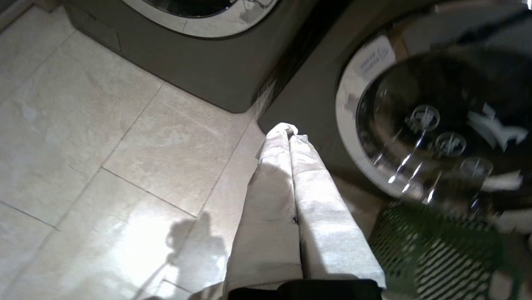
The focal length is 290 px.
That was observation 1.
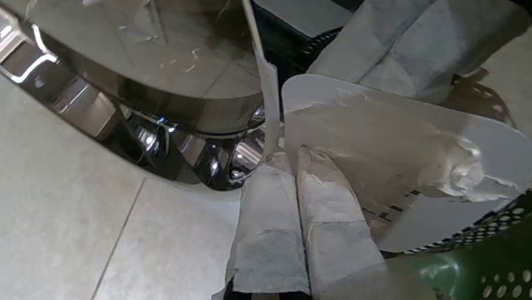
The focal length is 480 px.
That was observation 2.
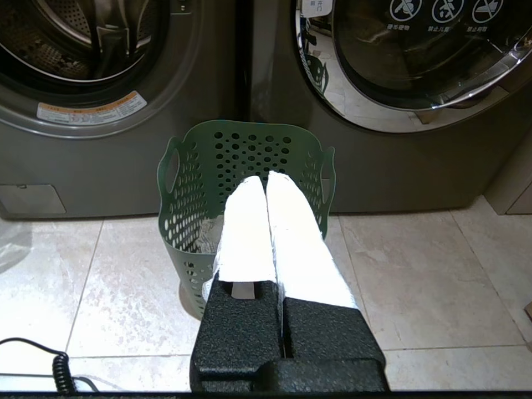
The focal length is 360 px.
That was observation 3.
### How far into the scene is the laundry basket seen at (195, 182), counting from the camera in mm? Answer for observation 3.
I'd say 852 mm.

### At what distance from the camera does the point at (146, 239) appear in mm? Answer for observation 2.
724 mm.

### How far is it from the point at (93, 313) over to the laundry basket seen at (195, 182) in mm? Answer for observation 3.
Around 392 mm, point to point.

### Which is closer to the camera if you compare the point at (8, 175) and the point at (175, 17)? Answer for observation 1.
The closer one is the point at (175, 17).

